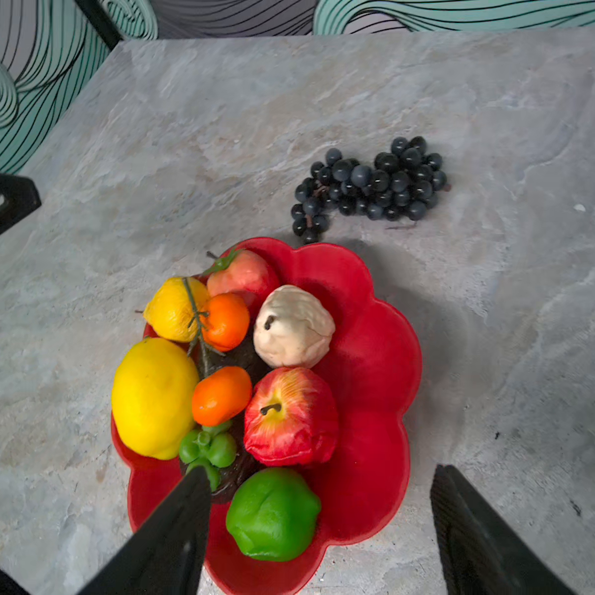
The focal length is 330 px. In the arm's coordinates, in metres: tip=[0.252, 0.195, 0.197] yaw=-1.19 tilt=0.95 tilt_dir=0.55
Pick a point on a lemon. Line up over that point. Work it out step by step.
Lemon: pixel (155, 377)
Where the gripper would land: (367, 480)
Gap right in the image ≈ -0.154 m
Gap up in the image ≈ 0.064 m
Image right, in the arm's axes = (cos(yaw), sin(yaw)) = (cos(-1.19), sin(-1.19)) = (0.372, -0.928)
Image up, in the arm's axes = (-sin(yaw), cos(yaw)) = (0.928, 0.372)
Move = gap right * image right + gap up * image up = -0.154 * (0.372, -0.928) + 0.064 * (0.928, 0.372) = (0.002, 0.167) m
Target = tip + move = (0.252, 0.195) + (0.002, 0.167) = (0.254, 0.362) m
Distance to move = sqrt(0.002^2 + 0.167^2) = 0.167 m
Lined up to begin with (within 0.02 m)? 0.167 >= 0.02, so no
